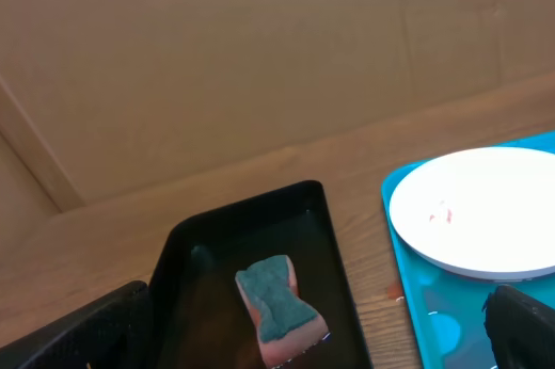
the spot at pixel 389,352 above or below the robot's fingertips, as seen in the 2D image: below
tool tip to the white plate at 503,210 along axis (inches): 8.4
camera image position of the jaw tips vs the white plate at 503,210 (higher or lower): lower
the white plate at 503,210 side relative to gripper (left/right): right
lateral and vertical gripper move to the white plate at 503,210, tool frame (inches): right: 6.9 and down: 4.0
